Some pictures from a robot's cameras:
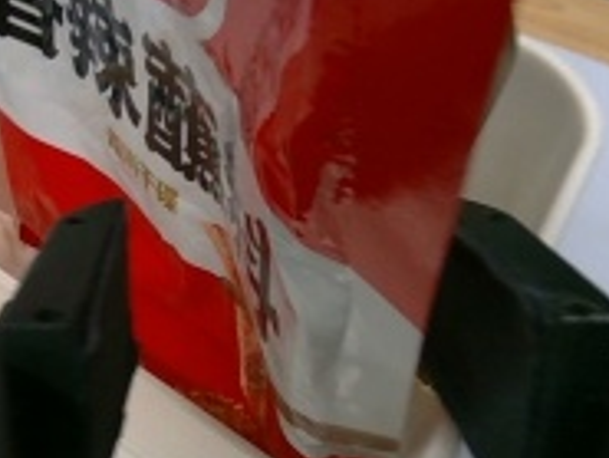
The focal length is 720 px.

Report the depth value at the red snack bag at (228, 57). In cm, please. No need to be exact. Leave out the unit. 8
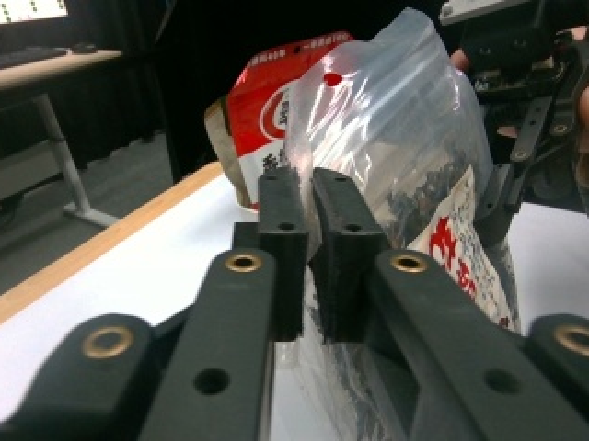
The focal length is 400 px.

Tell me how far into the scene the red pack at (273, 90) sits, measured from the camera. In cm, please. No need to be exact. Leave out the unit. 40
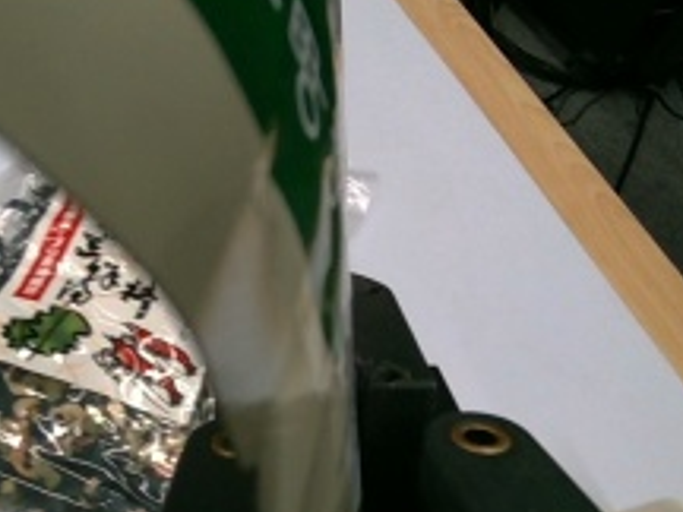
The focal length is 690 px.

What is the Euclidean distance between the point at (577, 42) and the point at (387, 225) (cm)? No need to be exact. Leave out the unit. 146
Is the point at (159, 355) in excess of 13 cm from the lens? yes
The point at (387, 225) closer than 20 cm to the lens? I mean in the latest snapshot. no
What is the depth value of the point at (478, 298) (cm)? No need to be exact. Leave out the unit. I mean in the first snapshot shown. 8
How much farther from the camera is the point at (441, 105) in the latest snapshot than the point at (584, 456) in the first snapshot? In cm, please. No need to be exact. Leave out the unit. 40
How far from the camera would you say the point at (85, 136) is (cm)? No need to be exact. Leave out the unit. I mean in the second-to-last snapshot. 223
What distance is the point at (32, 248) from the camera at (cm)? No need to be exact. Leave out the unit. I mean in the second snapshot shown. 164
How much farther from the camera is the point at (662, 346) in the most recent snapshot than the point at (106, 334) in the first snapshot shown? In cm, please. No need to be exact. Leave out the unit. 35
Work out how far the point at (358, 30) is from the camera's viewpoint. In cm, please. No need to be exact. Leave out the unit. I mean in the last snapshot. 50
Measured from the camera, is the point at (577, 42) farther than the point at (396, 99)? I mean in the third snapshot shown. yes
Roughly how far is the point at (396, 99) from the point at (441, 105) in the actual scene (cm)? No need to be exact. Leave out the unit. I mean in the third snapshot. 3
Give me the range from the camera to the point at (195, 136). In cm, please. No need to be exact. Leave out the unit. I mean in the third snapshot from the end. 11
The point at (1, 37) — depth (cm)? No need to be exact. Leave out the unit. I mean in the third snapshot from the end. 15
